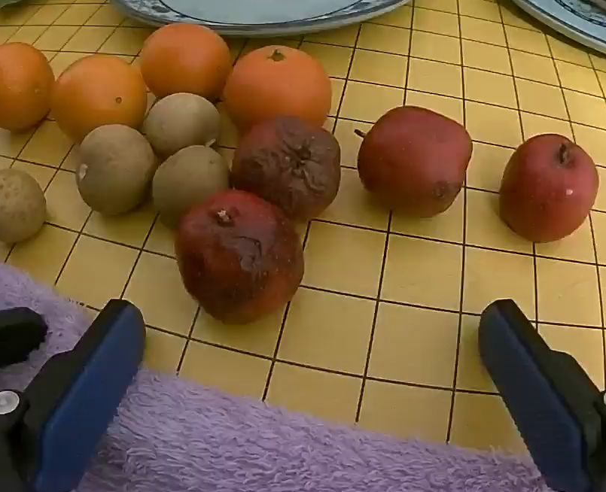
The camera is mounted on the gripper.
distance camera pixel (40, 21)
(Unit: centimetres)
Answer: 20.6 cm
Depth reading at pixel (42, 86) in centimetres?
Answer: 14.9 cm
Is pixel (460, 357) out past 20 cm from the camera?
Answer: No
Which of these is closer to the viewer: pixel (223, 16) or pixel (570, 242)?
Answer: Pixel (570, 242)
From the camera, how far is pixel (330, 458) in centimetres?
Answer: 10.0 cm
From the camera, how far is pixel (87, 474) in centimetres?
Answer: 9.4 cm
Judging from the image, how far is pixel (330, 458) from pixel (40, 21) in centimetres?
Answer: 25.3 cm
